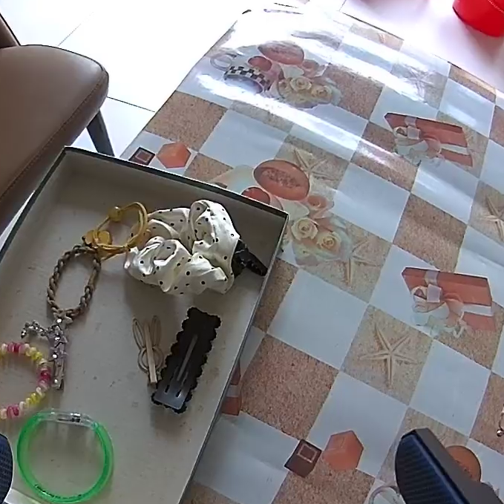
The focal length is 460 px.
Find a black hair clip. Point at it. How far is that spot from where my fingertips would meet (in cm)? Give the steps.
Where the fingertips would meet: pixel (206, 430), depth ≈ 12.9 cm
Black hair clip: pixel (187, 355), depth ≈ 34.9 cm
Ahead = object depth - fingertip depth = 34.9 - 12.9 = 22.0 cm
Right of the fingertips ≈ -1.3 cm
Down from the fingertips ≈ 0.3 cm
Total distance = √(ahead² + right² + down²) = √(22.0² + (-1.3)² + 0.3²) = 22.0 cm
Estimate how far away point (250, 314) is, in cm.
36.5
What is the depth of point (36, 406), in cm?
34.3
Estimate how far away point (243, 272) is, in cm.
37.4
